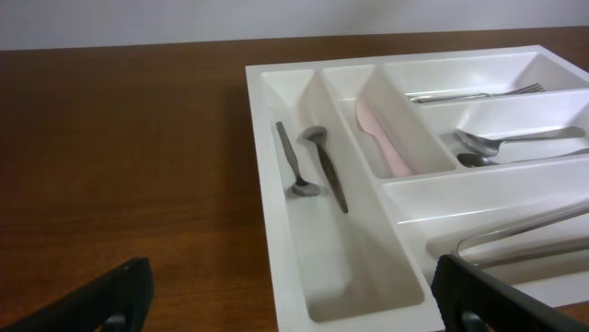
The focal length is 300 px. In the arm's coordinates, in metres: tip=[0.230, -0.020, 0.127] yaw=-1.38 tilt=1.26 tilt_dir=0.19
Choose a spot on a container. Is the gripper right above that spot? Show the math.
Container: at (261, 166)
Where the gripper would land: below the image
Offset right in the image: about -0.028 m
Offset up in the image: about 0.140 m
Image right, in the arm's axes = (cos(yaw), sin(yaw)) = (cos(-1.38), sin(-1.38)) = (0.190, -0.982)
Image up, in the arm's axes = (-sin(yaw), cos(yaw)) = (0.982, 0.190)
Move = offset right * image right + offset up * image up = -0.028 * (0.190, -0.982) + 0.140 * (0.982, 0.190) = (0.132, 0.054) m
New position = tip + move = (0.230, -0.020) + (0.132, 0.054) = (0.362, 0.034) m
Length of the move = sqrt(0.132^2 + 0.054^2) = 0.143 m
Lined up (within 0.02 m)? 0.143 >= 0.02, so no
